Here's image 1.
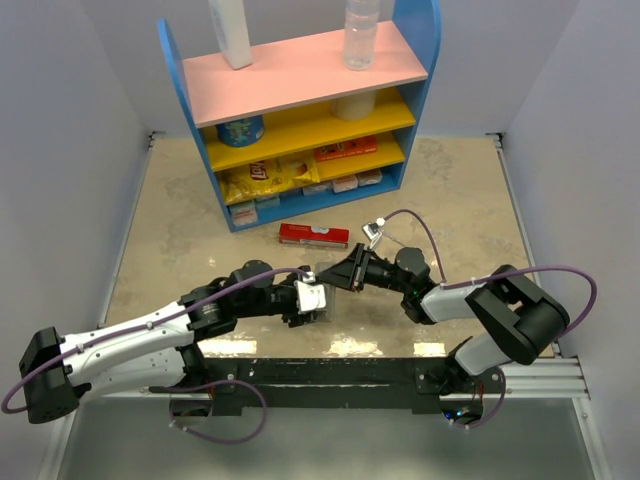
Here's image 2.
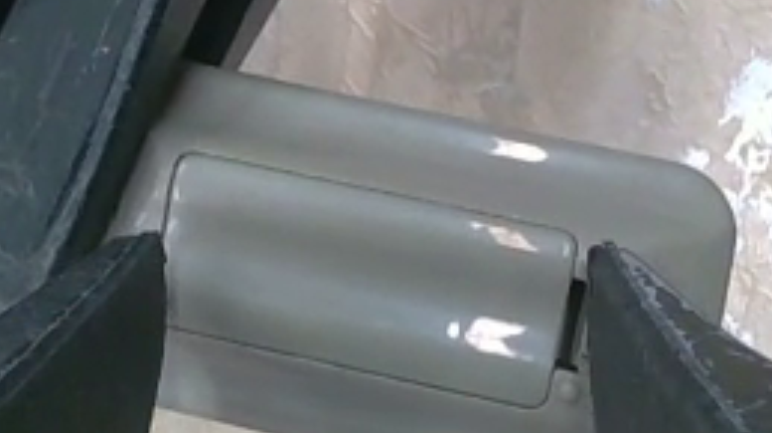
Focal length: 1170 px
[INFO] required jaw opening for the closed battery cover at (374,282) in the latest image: 0.022 m.
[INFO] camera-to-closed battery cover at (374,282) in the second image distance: 0.150 m.
